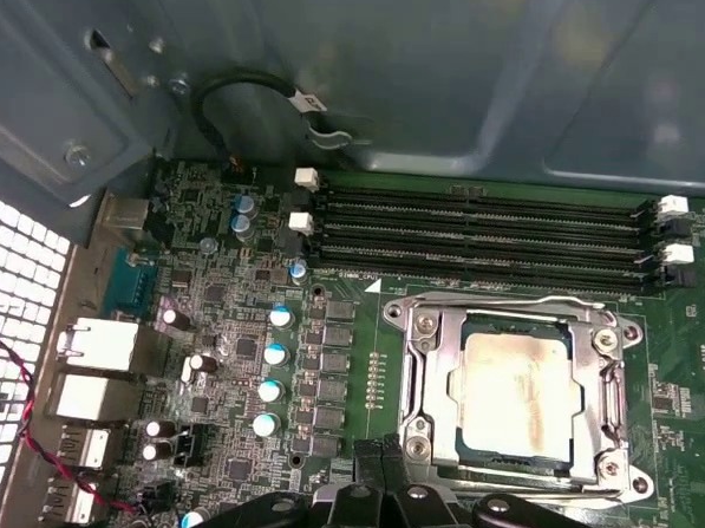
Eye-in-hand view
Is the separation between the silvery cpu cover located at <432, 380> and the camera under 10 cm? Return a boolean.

False

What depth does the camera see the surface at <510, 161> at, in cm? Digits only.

19.5

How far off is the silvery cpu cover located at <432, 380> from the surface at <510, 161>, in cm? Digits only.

9.6

